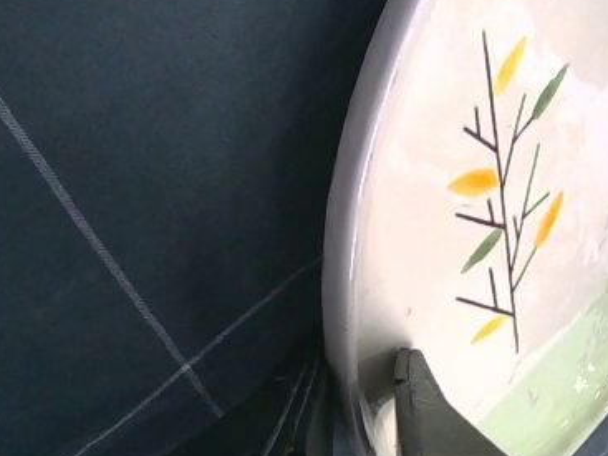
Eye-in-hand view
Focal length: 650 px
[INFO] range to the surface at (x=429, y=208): 0.14m
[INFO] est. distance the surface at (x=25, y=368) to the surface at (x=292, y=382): 0.04m
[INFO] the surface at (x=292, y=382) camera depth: 0.11m
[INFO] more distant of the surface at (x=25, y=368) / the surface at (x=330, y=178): the surface at (x=330, y=178)
